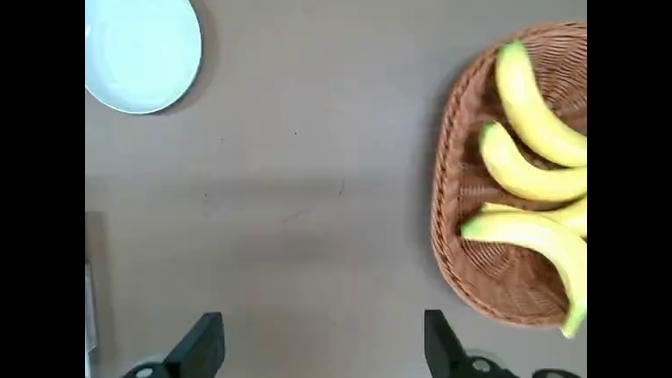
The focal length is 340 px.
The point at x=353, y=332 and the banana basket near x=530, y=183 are 30.8cm apart.
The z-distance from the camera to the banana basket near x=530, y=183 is 38.8cm.
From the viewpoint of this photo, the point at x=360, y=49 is 44.2cm away.
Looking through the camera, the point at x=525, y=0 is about 41.3cm away.
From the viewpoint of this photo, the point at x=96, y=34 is 47.2cm away.
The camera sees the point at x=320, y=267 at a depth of 48.0cm.
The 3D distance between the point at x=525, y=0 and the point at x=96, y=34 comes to 56.2cm.
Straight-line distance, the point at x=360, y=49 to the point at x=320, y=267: 29.6cm.
